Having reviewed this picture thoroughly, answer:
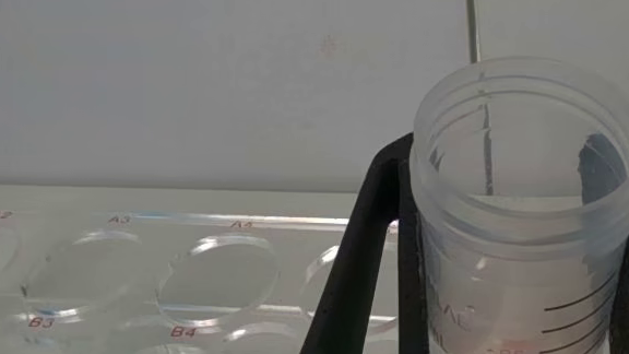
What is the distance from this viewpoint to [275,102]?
0.30 meters

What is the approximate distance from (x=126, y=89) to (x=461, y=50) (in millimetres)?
147

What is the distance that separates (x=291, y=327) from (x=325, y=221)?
0.06 meters

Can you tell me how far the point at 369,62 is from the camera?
0.28 m

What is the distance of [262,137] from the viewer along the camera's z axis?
1.043ft

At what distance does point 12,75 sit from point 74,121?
31 mm

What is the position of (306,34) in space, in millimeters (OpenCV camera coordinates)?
(-2, -56, 281)

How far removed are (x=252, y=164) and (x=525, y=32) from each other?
0.14 metres

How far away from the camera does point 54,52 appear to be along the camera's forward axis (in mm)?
322

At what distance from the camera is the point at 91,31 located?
1.015ft

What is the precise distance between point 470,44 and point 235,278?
0.13m

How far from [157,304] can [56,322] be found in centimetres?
3.7

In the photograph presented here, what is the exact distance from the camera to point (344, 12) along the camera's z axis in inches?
10.63

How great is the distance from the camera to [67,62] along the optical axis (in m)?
0.32

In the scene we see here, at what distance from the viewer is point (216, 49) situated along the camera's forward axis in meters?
0.30

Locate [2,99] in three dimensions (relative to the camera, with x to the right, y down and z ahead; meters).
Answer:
(-0.137, -0.035, 0.347)

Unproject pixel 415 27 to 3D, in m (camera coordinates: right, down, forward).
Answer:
(0.039, -0.057, 0.265)

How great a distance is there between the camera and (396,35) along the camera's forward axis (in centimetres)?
26.9
